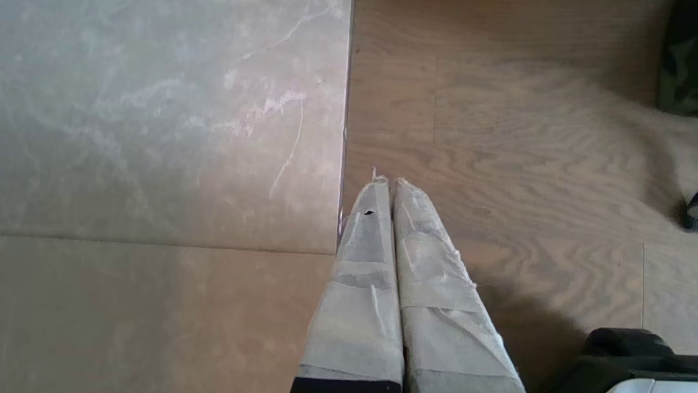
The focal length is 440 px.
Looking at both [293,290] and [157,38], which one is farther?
[157,38]

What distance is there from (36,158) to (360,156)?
49.7cm

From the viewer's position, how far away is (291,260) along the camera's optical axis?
24.76 inches

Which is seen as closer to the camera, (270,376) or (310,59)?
(270,376)

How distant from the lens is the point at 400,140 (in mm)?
648

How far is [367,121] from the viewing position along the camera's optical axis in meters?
0.653

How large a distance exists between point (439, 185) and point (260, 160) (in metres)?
0.269

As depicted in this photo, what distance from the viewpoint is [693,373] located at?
1.305 feet

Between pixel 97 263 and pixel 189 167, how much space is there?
198 mm

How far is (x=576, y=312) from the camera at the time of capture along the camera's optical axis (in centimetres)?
61.3

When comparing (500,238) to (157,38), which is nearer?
(500,238)

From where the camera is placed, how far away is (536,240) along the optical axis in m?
0.626

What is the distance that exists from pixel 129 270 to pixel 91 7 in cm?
41.6

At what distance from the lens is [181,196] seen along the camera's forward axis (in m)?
0.643

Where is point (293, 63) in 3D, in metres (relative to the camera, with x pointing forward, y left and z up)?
(0.665, 0.084, 0.202)

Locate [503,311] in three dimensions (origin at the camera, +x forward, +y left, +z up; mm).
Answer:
(618, -224, -168)

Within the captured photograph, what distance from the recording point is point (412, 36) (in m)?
0.664

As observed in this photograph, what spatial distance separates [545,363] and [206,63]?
67.2 centimetres

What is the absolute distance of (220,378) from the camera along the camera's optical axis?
0.610 meters

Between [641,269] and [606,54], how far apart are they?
32.2 cm

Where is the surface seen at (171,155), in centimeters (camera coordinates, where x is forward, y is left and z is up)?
(65.1, 26.6, 6.1)
